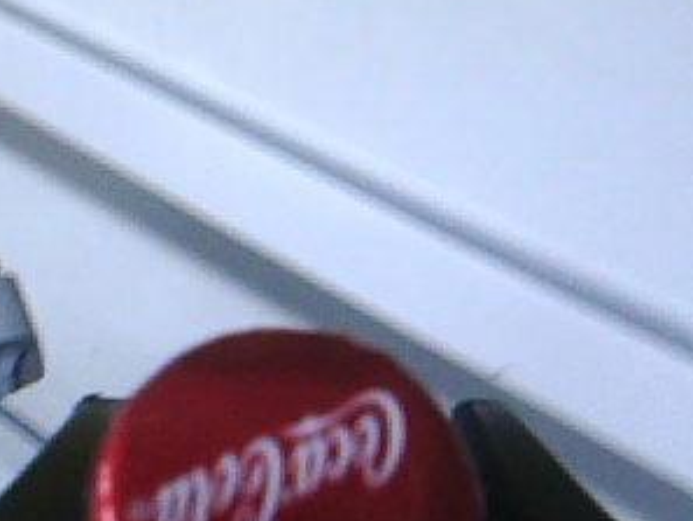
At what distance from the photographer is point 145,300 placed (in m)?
0.626

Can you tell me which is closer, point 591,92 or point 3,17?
point 591,92

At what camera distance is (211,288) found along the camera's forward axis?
0.637 meters

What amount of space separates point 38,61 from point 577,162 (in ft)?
0.523

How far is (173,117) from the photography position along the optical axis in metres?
0.310

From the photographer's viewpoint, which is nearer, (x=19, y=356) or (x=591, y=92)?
(x=591, y=92)

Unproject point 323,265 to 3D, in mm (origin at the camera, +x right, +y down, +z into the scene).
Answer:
(-6, 1, 299)

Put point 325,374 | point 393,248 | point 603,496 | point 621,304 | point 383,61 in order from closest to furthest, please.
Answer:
point 325,374
point 621,304
point 393,248
point 383,61
point 603,496

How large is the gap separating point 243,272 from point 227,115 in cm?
35.1

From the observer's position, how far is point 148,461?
88mm

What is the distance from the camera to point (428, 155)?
28.3cm

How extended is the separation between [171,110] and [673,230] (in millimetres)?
134

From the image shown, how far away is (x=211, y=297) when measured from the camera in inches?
24.85

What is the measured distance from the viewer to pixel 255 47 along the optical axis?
1.018ft

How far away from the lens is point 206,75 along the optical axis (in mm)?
301

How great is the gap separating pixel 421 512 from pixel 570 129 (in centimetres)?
21.6

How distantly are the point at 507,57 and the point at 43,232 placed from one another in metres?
0.406

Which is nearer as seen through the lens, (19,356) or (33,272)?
(19,356)

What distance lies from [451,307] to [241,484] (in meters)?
0.197

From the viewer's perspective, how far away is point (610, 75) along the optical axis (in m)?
0.309

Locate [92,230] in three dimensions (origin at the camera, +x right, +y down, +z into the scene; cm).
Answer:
(-14.8, -1.7, 66.0)

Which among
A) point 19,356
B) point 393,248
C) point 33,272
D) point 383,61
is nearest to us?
point 393,248

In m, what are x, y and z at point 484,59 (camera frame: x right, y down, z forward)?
(0.038, -0.055, 0.313)
